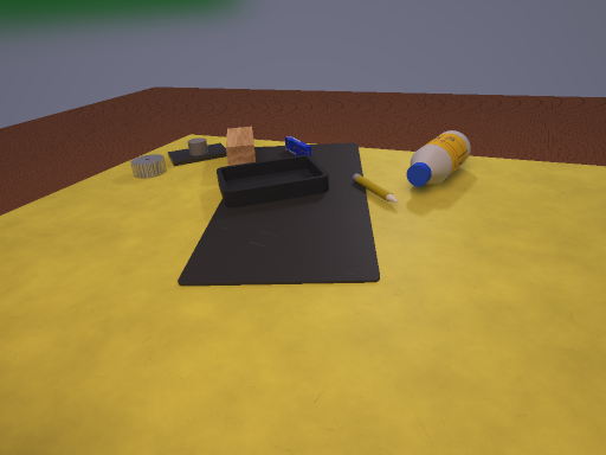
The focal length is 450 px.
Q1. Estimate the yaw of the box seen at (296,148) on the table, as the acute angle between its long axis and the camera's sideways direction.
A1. 63°

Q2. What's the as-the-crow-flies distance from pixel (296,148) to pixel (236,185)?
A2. 6.2 in

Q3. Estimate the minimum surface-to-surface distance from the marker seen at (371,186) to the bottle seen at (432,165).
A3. 1.4 in

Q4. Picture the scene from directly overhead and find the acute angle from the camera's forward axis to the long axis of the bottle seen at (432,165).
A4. 38°

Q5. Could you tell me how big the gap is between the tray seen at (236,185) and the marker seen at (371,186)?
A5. 1.6 in

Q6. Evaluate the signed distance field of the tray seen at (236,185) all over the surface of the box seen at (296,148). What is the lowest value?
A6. 1.5 in

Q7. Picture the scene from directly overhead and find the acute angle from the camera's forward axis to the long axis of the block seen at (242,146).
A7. 5°

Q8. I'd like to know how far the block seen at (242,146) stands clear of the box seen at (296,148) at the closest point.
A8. 2.2 in

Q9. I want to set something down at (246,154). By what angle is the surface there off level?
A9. 90°

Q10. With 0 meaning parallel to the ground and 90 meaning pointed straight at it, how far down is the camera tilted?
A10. 27°

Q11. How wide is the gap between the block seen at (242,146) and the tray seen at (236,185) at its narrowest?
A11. 1.3 in

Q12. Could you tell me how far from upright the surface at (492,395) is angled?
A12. 90°

